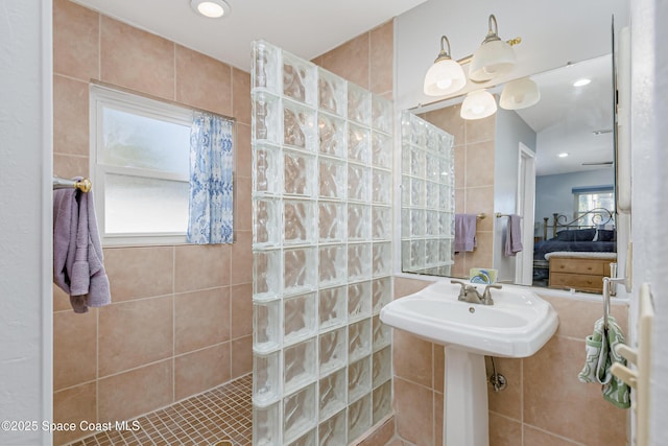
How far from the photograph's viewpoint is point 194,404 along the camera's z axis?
6.65 ft

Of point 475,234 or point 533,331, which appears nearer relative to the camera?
point 533,331

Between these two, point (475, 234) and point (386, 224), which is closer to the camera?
point (475, 234)

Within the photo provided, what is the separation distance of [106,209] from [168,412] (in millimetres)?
1342

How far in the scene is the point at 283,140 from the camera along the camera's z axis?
4.00 ft

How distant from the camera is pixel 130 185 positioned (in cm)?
195

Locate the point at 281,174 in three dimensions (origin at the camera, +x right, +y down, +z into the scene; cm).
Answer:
(-21, -19, 121)

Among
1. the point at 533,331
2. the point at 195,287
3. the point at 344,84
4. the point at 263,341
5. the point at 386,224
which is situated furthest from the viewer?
the point at 195,287

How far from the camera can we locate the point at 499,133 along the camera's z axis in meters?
1.45

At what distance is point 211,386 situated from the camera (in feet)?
7.23

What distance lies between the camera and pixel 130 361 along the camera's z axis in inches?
73.1

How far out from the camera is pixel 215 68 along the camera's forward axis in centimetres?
224

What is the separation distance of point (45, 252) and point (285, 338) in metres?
0.91

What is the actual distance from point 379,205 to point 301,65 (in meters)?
0.83

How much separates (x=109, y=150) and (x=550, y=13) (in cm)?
242

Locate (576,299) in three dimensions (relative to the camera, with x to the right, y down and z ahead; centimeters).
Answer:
(99, 31, 123)

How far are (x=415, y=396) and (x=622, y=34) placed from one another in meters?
1.75

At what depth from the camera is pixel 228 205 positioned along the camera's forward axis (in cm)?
230

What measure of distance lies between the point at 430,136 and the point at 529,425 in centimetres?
146

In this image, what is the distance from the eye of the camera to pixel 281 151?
121 cm

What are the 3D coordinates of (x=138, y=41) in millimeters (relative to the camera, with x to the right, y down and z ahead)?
(-1213, -1125, 1872)

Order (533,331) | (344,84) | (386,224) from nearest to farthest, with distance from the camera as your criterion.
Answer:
(533,331)
(344,84)
(386,224)

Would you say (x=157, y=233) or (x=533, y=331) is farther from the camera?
(x=157, y=233)
